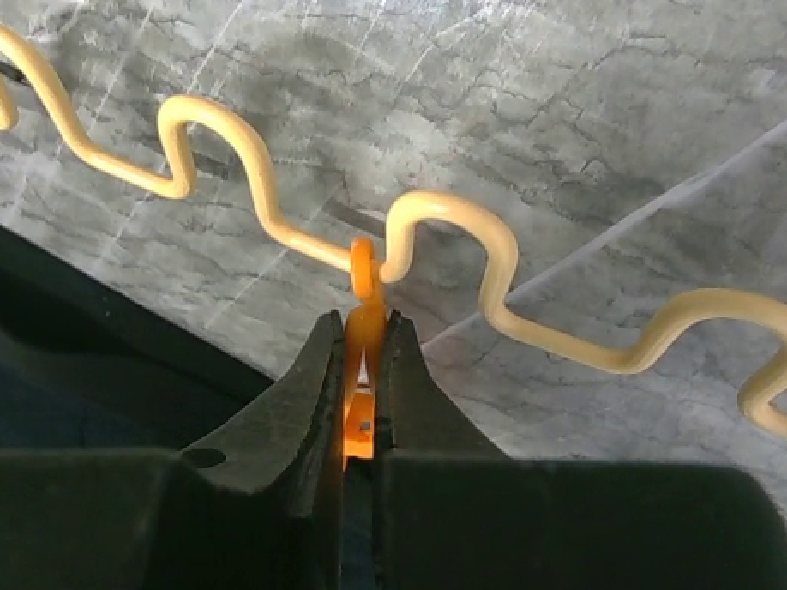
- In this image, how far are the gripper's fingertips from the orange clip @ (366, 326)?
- 1.7 centimetres
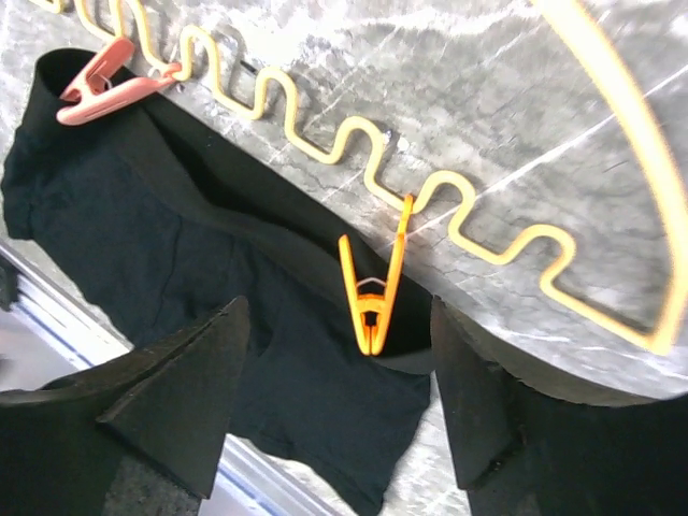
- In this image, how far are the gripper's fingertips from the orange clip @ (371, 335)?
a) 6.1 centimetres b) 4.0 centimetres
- a) 6.1 centimetres
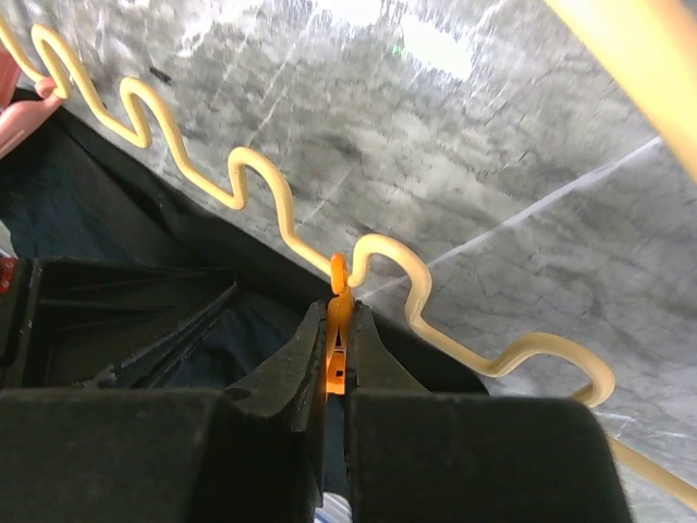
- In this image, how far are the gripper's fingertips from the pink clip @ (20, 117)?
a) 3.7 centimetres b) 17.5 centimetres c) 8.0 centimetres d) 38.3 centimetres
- b) 17.5 centimetres
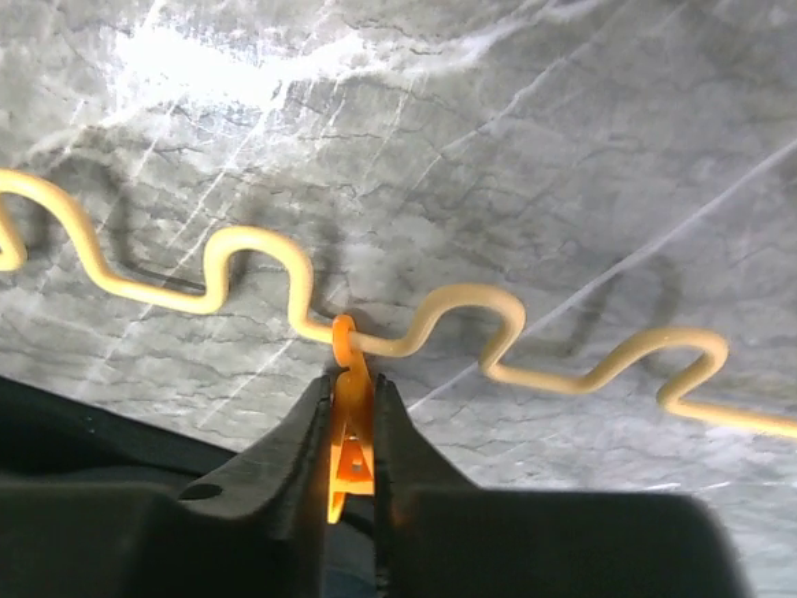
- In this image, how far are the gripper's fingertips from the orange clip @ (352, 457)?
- 1.8 centimetres
